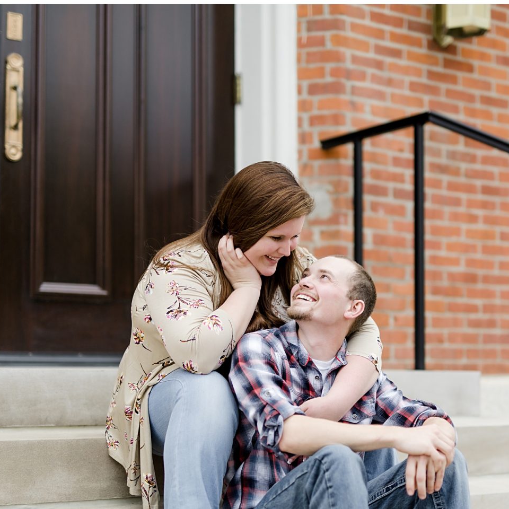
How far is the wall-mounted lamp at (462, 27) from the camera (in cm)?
407.0
